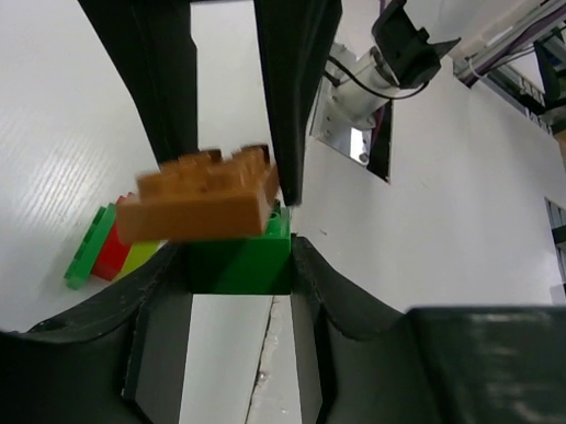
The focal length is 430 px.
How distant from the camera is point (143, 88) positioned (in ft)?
0.400

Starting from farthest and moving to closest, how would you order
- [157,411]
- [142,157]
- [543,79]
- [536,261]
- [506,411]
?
1. [543,79]
2. [536,261]
3. [142,157]
4. [157,411]
5. [506,411]

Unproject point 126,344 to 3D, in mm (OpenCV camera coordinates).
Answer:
(-26, 22, 71)

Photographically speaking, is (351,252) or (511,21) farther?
(511,21)

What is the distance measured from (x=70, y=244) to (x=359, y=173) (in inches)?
13.78

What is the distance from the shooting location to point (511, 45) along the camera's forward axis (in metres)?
0.757

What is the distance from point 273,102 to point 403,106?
597 millimetres

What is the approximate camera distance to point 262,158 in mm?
122

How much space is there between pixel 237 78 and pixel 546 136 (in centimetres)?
76.9

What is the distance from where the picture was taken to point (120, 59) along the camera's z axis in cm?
11.7

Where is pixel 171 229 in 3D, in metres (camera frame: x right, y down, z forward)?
(-0.024, 0.004, 0.091)

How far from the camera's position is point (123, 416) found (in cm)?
7.0

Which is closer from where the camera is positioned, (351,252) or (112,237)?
(112,237)

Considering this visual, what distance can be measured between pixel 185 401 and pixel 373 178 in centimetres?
35.3

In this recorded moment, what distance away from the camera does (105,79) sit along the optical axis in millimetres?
400

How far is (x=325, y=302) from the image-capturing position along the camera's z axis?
8.7 cm

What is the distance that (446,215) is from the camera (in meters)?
0.615

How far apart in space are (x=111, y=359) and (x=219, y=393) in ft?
1.016

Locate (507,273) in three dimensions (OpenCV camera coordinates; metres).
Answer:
(0.324, 0.088, 0.641)

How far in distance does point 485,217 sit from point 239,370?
480mm

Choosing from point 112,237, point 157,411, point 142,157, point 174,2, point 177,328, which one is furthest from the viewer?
point 142,157

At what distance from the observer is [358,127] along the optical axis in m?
0.583

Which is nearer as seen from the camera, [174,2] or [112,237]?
[174,2]
